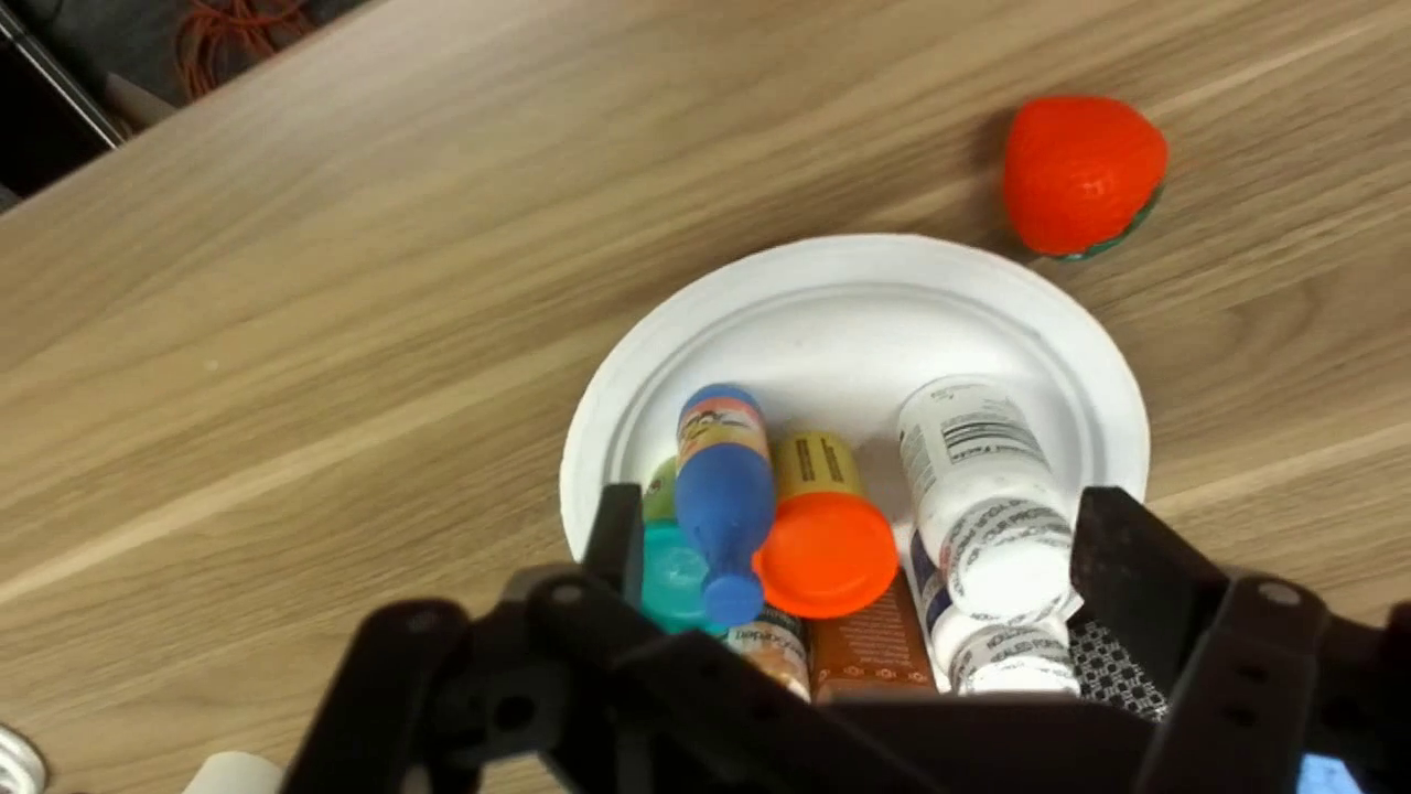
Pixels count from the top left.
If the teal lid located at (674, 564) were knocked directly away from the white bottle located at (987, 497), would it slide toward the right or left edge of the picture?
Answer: Left
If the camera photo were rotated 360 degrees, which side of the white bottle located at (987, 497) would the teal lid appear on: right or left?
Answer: Left
